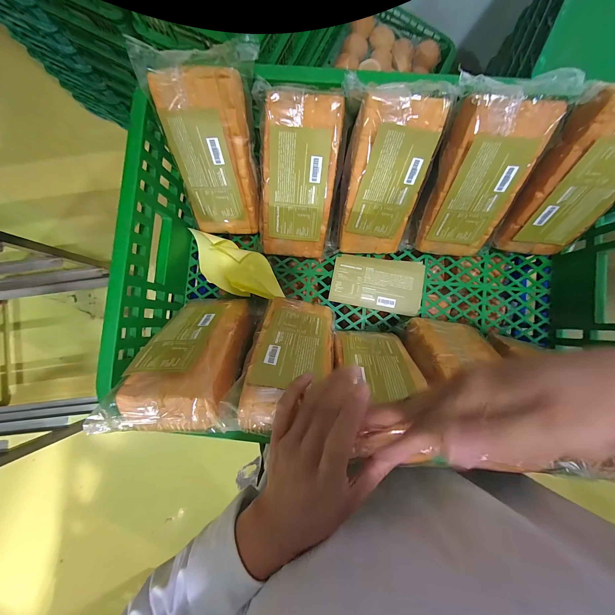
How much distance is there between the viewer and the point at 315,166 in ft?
1.047

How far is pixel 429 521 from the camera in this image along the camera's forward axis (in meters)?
0.224

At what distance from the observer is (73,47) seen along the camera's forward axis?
37.90 inches

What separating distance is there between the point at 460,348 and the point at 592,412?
187 mm

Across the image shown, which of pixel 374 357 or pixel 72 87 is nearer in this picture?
pixel 374 357

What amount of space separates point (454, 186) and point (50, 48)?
158.5 centimetres

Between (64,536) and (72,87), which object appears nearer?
(72,87)

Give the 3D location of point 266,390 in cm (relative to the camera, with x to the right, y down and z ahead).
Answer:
(-3.9, 7.9, 25.1)

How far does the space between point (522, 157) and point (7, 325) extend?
216.5 centimetres

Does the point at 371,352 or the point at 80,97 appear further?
the point at 80,97

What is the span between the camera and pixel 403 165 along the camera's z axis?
0.999 ft

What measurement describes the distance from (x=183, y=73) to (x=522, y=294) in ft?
1.709

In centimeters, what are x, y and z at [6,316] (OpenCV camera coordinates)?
(-161.7, 4.7, 142.4)

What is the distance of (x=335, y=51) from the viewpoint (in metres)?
0.918

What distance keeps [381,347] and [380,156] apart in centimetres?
22.4

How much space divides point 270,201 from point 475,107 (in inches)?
9.47

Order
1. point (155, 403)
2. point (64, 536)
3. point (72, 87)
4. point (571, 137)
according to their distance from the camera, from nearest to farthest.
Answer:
point (155, 403) → point (571, 137) → point (72, 87) → point (64, 536)

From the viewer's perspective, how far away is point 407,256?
426mm

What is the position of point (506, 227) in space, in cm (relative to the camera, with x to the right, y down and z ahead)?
(27.7, -11.1, 36.9)

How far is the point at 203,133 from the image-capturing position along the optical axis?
0.294m

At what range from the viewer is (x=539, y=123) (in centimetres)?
26.6

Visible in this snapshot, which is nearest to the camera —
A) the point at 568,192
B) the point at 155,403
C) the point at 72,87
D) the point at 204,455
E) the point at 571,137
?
the point at 155,403

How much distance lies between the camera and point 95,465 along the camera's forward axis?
1375 millimetres
